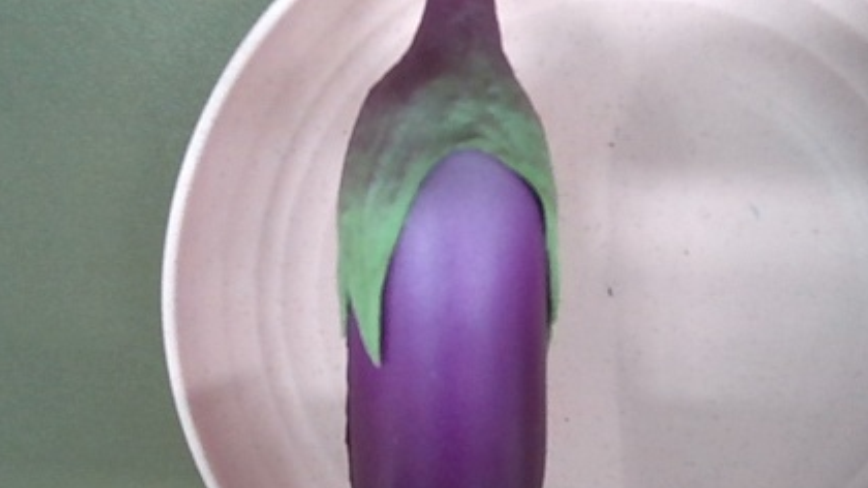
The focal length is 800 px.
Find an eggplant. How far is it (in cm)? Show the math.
Position in the image: (447, 189)
Edges: (346, 328), (548, 328)
Span in the image = 548 - 346 = 202 px
True span ≈ 3.1 cm
Distance = focal length * true span / span in the image = 800 * 3.1 / 202 = 12.3 cm
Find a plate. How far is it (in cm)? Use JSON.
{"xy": [838, 344], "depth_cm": 18.1}
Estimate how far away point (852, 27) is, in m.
0.159
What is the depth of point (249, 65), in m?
0.157
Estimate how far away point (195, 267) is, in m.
0.171
